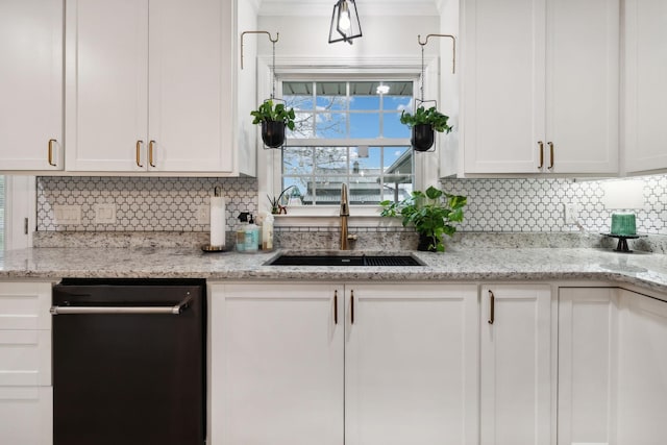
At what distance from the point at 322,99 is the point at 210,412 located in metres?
1.93

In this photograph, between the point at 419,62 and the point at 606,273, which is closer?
the point at 606,273

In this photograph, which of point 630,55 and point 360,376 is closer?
point 360,376

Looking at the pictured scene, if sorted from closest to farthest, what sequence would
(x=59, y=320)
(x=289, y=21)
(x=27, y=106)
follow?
1. (x=59, y=320)
2. (x=27, y=106)
3. (x=289, y=21)

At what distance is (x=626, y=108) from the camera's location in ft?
5.66

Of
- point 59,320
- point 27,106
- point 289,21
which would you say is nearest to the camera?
point 59,320

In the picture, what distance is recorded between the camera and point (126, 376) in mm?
1347

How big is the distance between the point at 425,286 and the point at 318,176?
3.77ft

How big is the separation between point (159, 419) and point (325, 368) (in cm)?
71

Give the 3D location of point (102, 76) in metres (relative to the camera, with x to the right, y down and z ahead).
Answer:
(-1.20, -0.76, 1.70)

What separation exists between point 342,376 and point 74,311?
3.70 feet

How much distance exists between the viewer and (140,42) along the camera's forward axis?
5.58ft

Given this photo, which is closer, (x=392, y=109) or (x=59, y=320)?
(x=59, y=320)

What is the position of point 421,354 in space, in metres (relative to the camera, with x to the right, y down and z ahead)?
(0.37, 0.56, 1.39)

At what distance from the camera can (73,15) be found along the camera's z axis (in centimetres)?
169

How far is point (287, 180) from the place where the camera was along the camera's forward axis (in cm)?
222

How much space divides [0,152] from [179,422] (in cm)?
167

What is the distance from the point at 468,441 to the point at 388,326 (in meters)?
0.59

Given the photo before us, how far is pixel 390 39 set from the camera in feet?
6.93

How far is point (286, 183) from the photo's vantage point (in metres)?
2.22

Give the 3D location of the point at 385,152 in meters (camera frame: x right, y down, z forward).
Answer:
(0.35, -0.48, 2.24)

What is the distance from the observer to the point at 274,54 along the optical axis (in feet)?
6.87

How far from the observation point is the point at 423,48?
6.88 ft
